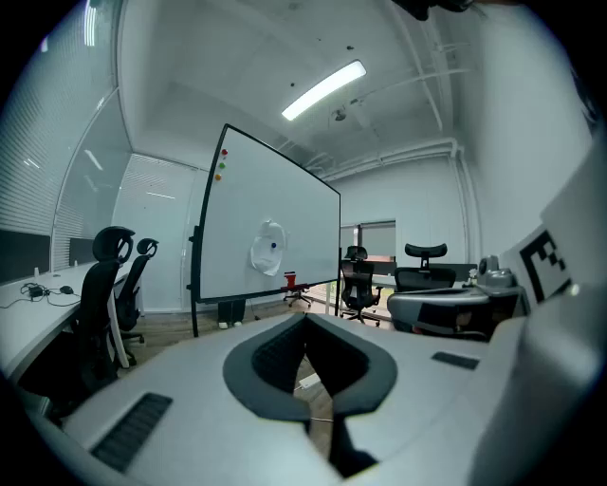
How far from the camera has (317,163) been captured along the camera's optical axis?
3.16 metres

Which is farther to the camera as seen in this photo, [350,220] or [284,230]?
[350,220]

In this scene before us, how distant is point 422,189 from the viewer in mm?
2011

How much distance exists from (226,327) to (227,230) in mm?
1726

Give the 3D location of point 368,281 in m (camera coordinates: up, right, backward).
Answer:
(-0.528, 0.889, -1.828)

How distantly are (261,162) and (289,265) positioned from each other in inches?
25.77

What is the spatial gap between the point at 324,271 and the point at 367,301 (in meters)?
1.12

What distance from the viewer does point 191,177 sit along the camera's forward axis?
6.160 feet

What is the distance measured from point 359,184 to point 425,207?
140.4 cm

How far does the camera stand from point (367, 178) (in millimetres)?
2754

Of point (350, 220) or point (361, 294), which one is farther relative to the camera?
point (350, 220)

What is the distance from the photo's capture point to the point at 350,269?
6.638ft

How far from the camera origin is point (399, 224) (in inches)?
89.85

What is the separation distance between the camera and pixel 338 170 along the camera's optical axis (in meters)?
2.89

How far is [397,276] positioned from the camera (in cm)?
117.9

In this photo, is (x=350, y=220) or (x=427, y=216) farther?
(x=350, y=220)

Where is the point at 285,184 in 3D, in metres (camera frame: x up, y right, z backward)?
(0.383, -0.121, -0.896)
